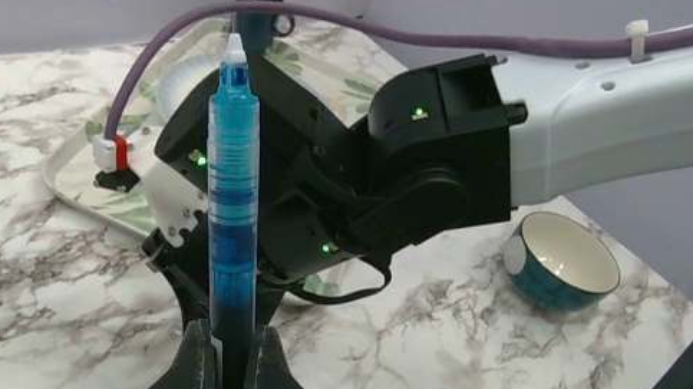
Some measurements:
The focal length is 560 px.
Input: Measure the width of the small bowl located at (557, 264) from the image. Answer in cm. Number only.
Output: 10.9
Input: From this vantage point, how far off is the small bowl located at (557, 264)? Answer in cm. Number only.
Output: 61.5
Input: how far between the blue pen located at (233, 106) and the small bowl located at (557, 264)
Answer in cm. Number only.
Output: 61.3
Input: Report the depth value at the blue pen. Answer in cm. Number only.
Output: 10.0
